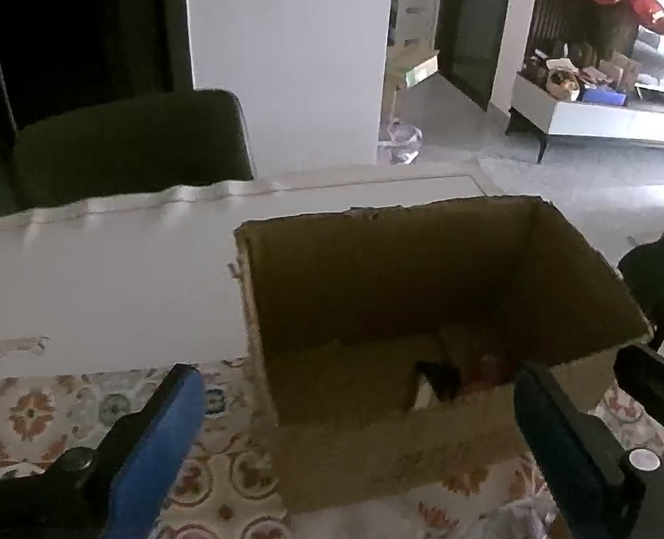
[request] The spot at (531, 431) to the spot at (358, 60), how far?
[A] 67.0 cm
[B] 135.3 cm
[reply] [B] 135.3 cm
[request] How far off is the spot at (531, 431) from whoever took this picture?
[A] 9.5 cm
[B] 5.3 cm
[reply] [A] 9.5 cm
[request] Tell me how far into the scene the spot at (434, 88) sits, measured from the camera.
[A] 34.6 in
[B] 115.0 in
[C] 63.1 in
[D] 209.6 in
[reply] [B] 115.0 in
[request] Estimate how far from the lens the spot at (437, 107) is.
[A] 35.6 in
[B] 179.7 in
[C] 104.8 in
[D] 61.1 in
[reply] [C] 104.8 in
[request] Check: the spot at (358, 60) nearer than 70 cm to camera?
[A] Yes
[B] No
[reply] [B] No
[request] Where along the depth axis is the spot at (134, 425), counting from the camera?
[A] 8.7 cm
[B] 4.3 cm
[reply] [A] 8.7 cm
